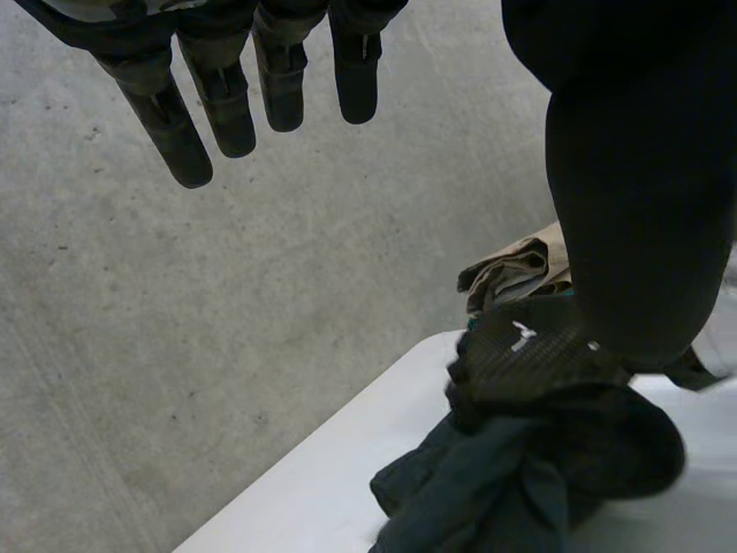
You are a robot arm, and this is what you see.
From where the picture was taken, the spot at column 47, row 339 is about 560mm away.
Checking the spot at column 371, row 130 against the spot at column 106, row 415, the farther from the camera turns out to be the spot at column 371, row 130.
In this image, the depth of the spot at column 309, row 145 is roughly 922mm.
